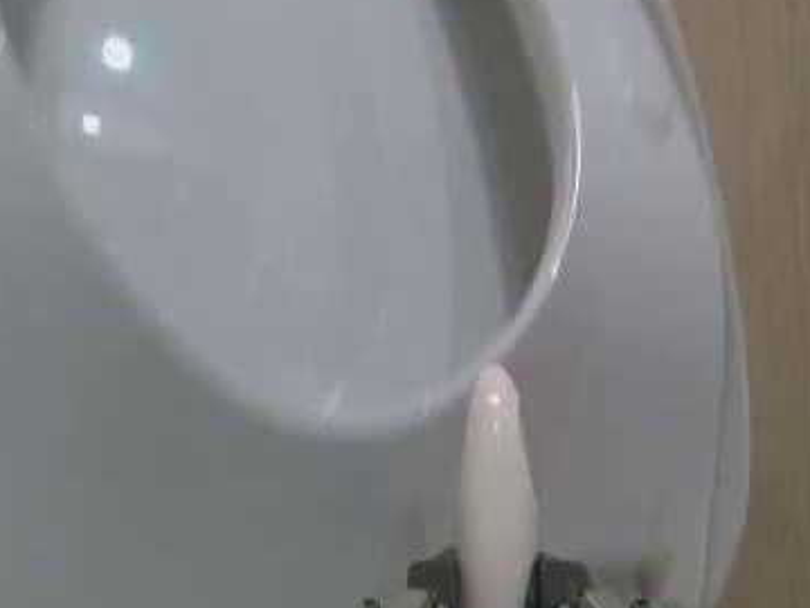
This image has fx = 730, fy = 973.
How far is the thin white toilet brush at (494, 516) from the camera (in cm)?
18.7
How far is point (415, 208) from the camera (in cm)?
31.9
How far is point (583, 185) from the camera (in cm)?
28.9
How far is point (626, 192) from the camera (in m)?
0.298
